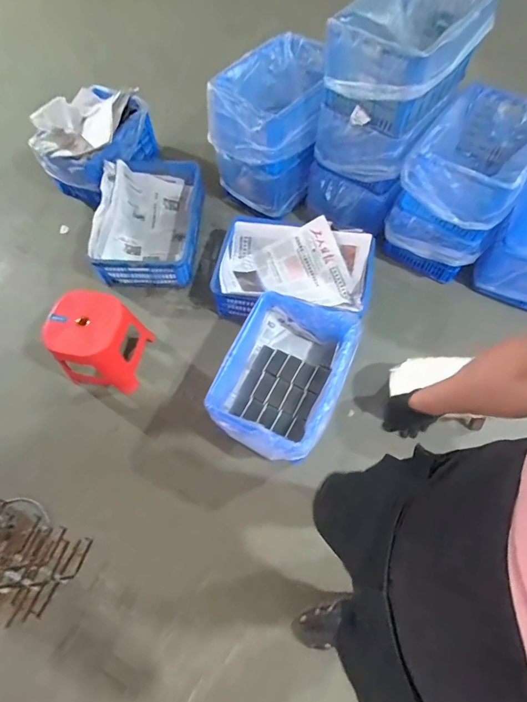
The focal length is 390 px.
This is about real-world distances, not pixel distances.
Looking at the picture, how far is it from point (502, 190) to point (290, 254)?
0.764 m

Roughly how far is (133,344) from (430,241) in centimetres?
121.2

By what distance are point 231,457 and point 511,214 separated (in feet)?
4.221

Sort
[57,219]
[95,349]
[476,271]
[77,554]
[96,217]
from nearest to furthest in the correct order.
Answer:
[77,554] < [95,349] < [476,271] < [96,217] < [57,219]

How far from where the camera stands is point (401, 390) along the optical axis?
131.3 centimetres

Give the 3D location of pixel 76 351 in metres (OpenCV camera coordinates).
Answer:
(-0.637, 0.001, 1.336)

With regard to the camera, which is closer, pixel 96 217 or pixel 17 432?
pixel 17 432

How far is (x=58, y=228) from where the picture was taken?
1.874 meters

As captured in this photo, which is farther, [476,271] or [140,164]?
[140,164]

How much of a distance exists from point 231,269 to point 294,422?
0.747 metres

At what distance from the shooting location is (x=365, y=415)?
1432 millimetres

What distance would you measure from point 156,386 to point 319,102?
1.236 meters

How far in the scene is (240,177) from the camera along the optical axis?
69.11 inches

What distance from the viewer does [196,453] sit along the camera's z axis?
143.8cm

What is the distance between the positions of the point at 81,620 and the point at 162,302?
1145 millimetres

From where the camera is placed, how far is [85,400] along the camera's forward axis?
4.972 ft

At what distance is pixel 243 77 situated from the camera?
1.635 metres

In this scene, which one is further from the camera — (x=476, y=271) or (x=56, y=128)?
(x=56, y=128)

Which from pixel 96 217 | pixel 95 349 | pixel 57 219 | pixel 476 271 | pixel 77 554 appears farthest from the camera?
pixel 57 219

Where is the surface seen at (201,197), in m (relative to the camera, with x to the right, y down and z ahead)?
(-0.291, -0.720, 1.843)

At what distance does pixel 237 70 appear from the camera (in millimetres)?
1605

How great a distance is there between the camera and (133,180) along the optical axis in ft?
6.124

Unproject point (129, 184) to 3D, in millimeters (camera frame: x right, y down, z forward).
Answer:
(-633, -785, 1853)
